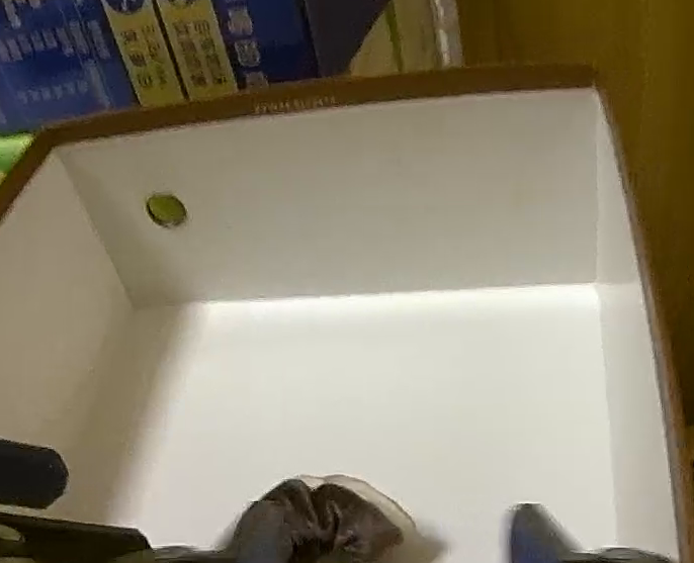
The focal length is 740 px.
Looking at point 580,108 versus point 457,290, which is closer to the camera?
point 580,108

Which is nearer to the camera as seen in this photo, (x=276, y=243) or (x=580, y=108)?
(x=580, y=108)

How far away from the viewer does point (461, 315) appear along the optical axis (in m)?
0.342

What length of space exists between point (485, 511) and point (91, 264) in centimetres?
21.6

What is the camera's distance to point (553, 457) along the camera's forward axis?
0.279 metres

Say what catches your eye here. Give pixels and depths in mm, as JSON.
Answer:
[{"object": "dark purple scrunchie", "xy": [310, 535], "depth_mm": 234}]

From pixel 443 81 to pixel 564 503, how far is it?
16.7 cm

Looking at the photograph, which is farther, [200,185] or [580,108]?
[200,185]

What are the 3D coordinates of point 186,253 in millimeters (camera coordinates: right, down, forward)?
(-78, -14, 362)

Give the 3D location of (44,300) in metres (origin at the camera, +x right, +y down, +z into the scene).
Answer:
(-0.134, 0.007, 0.316)

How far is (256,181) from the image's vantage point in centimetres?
32.8

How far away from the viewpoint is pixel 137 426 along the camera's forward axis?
33.2 cm

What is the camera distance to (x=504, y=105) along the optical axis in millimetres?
277

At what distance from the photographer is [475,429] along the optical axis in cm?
29.6

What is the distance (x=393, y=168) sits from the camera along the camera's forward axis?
309 mm

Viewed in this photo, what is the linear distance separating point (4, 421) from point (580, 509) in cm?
22.9

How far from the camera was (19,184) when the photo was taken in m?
0.306

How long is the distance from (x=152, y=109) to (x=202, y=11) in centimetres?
4.7
